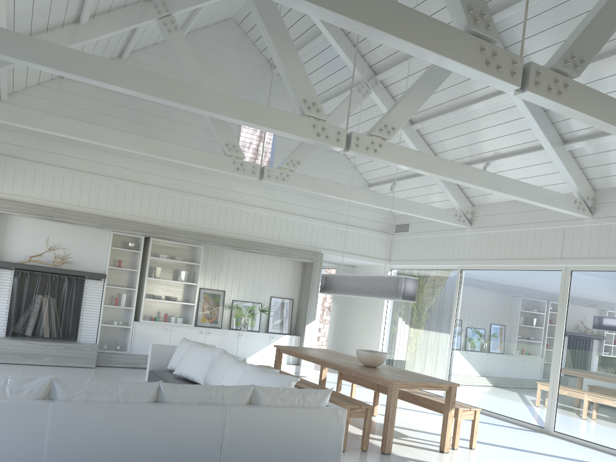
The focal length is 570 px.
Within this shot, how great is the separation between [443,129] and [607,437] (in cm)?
499

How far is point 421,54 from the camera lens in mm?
3685

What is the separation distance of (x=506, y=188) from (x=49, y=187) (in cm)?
674

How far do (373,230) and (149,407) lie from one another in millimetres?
8271

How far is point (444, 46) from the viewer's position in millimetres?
3688

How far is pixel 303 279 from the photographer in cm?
1119

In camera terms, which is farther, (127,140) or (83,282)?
(83,282)

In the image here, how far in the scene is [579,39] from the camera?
4.29 meters

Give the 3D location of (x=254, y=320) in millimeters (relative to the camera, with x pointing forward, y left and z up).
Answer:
(10722, 1027, -1713)

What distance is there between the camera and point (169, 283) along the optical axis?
1019cm

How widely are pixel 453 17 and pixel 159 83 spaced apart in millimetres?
2623

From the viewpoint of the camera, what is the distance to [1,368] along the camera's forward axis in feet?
25.6

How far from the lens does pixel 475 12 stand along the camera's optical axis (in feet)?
12.5

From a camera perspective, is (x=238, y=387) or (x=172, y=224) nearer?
(x=238, y=387)

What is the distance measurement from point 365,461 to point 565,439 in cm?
381

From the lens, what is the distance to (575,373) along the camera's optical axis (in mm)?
7627

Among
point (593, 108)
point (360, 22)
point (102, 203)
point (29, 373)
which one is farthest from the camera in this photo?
point (102, 203)

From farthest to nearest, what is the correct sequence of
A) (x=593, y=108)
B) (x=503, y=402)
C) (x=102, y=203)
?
(x=102, y=203) > (x=503, y=402) > (x=593, y=108)

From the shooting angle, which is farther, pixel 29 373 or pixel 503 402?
pixel 503 402

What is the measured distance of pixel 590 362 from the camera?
24.5 ft

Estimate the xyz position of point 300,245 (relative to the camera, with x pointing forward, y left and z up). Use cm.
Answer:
(1090, 14, -28)

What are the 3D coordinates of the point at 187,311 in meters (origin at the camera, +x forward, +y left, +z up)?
(10.30, 2.22, -1.48)

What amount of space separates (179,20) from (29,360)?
18.7 feet
